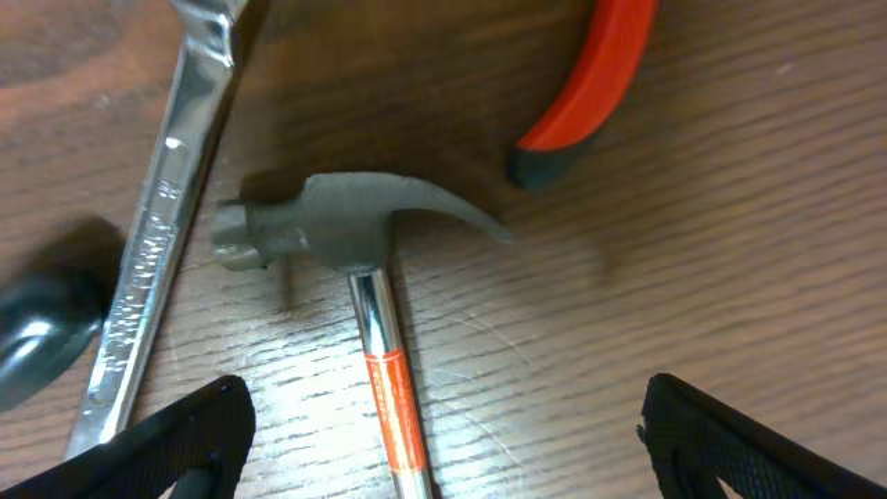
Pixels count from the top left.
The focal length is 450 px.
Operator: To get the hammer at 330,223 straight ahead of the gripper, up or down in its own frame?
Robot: Up
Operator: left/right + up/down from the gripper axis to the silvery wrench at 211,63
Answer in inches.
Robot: Left 2.0 inches, up 2.6 inches
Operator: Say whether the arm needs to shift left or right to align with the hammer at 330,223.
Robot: Left
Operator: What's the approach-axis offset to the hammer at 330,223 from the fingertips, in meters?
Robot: 0.022 meters
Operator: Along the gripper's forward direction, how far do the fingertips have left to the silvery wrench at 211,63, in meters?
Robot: 0.036 meters
